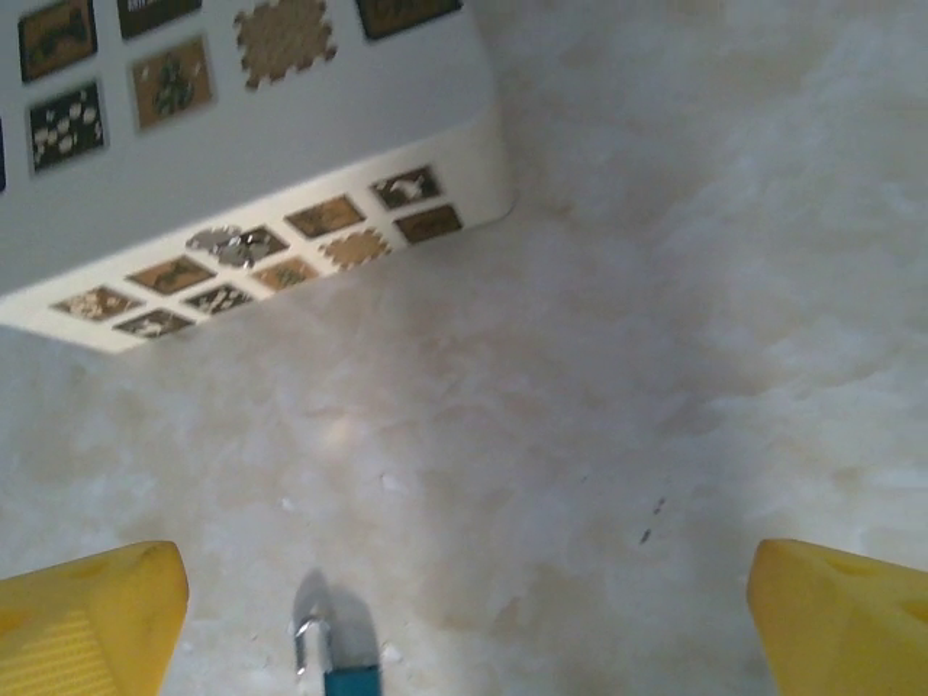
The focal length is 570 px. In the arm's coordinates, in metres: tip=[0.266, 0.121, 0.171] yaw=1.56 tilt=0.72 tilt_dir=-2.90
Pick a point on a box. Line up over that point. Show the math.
Box: at (247, 129)
Where the gripper would land: (544, 525)
Gap right in the picture: about -0.101 m
Gap up in the picture: about 0.148 m
Picture right, in the arm's axes = (cos(yaw), sin(yaw)) = (cos(1.56), sin(1.56)) = (0.011, 1.000)
Picture up, in the arm's axes = (-sin(yaw), cos(yaw)) = (-1.000, 0.011)
Move = gap right * picture right + gap up * picture up = -0.101 * (0.011, 1.000) + 0.148 * (-1.000, 0.011) = (-0.149, -0.099) m
Goal = tip + move = (0.266, 0.121) + (-0.149, -0.099) = (0.117, 0.022) m
Length of the move = sqrt((-0.149)^2 + (-0.099)^2) = 0.179 m
Lined up before moving (within 0.02 m)? 0.179 >= 0.02, so no
